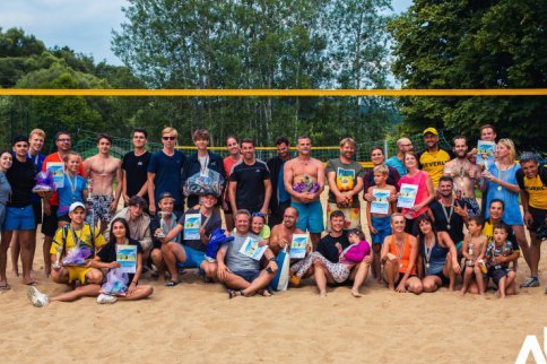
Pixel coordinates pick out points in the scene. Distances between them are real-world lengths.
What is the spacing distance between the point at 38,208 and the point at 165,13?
69.3ft

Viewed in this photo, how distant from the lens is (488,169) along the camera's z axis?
558 cm

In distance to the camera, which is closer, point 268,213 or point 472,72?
point 268,213

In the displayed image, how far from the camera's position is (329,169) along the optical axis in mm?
5699

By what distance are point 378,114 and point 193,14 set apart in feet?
32.0

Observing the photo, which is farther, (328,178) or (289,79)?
(289,79)

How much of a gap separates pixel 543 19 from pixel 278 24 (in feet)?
44.2

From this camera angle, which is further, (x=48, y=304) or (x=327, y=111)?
(x=327, y=111)

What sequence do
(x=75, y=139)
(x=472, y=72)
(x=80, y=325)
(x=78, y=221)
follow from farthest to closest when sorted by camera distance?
(x=75, y=139), (x=472, y=72), (x=78, y=221), (x=80, y=325)

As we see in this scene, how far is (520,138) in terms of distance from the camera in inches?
642

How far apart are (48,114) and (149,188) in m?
24.3

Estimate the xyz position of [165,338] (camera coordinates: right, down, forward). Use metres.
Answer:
(-0.79, 1.15, 4.05)

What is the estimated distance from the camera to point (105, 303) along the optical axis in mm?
4941

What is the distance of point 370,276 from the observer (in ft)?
19.4

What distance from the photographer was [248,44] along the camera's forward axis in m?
26.0

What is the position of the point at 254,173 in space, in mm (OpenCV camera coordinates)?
(-194, -89, 5737)

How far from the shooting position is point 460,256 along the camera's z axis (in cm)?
534

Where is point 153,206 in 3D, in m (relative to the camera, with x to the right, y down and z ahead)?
(-1.25, 0.25, 5.73)

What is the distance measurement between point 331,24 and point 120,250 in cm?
2377

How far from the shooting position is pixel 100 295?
497 cm

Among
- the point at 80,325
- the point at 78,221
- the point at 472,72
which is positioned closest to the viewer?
the point at 80,325

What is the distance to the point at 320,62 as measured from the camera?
2687cm

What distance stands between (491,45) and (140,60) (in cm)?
1553
